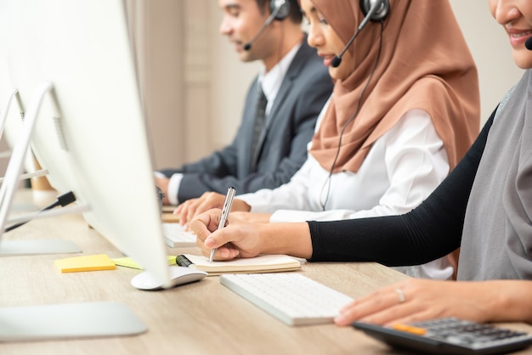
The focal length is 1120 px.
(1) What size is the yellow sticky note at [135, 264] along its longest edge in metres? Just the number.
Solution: 0.10
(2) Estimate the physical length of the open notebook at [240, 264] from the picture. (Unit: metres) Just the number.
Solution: 0.19
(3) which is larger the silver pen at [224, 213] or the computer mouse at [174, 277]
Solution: silver pen
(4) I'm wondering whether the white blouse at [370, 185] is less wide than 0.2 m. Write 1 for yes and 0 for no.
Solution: 0
